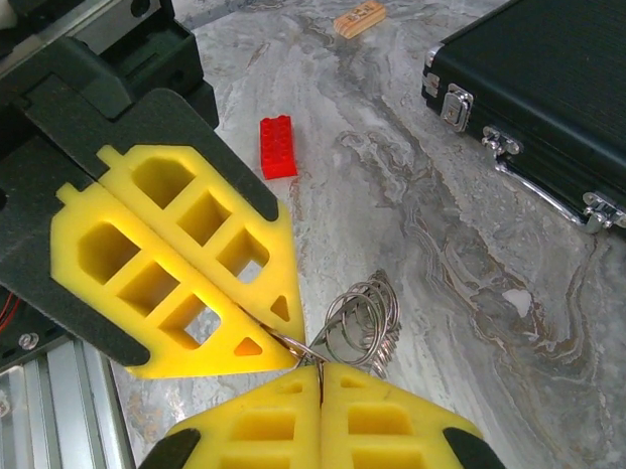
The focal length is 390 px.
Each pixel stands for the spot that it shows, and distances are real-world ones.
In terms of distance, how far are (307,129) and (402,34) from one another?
18.4cm

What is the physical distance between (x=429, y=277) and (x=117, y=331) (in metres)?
0.259

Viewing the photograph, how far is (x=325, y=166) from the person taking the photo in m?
0.380

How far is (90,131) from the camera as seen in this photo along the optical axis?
0.082 meters

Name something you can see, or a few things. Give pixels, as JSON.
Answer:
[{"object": "coiled thin-wire metal keyring", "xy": [361, 322]}]

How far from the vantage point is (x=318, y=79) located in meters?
0.450

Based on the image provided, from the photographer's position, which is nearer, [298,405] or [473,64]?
[298,405]

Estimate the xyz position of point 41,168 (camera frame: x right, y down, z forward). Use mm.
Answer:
(-56, -14, 81)

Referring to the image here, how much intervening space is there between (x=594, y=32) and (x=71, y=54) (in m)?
0.400

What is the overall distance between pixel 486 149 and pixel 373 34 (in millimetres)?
220

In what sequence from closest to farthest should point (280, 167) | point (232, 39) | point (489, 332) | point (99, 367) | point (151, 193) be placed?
point (151, 193)
point (489, 332)
point (99, 367)
point (280, 167)
point (232, 39)

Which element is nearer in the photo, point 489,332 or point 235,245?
point 235,245

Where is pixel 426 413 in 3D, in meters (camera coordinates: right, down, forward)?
(0.020, 0.031, 0.067)

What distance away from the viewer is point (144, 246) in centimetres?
8.4

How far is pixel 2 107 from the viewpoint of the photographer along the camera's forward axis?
7.9 cm

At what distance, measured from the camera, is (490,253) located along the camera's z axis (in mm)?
309

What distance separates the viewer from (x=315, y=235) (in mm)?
341

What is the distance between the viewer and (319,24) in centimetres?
50.8
